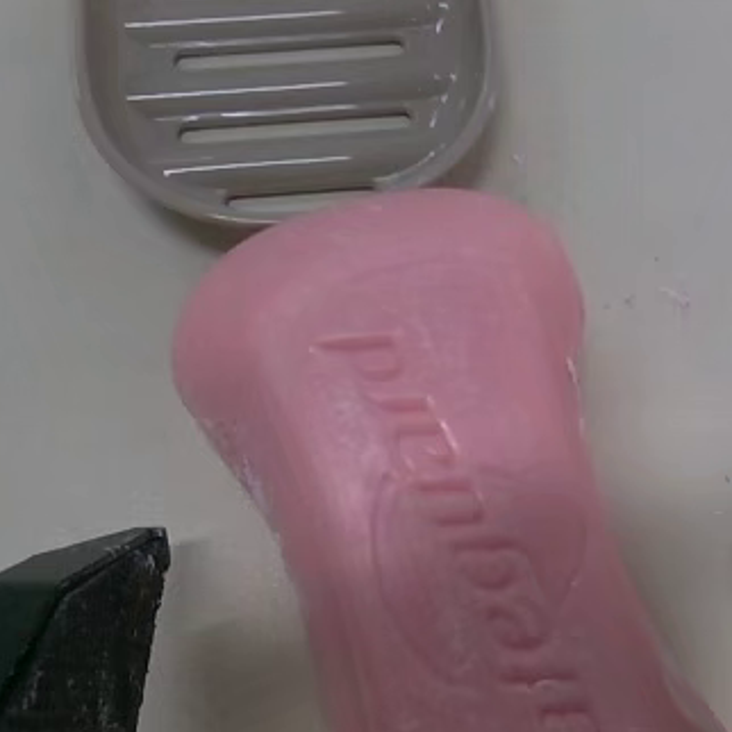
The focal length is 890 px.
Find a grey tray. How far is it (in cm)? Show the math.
Position in the image: (262, 82)
Opposite edges: (80, 85), (492, 85)
Span in the image = 492 - 80 = 412 px
Actual span ≈ 6.2 cm
Depth = focal length × actual span / span in the image = 890 × 6.2 / 412 = 13.4 cm
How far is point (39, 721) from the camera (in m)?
0.067
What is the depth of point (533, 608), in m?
0.090
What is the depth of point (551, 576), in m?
0.092
